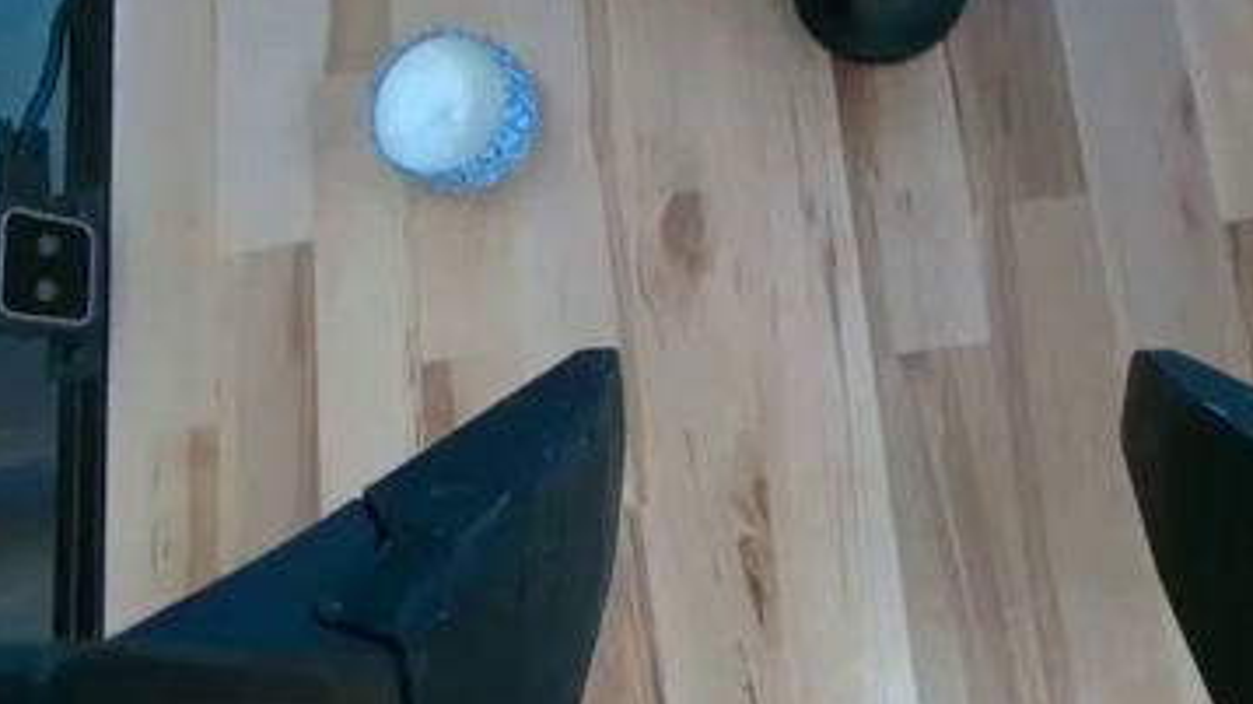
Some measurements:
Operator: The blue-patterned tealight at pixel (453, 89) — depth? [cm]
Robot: Depth: 43.8 cm.
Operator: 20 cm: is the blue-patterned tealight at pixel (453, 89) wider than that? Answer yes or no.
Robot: No
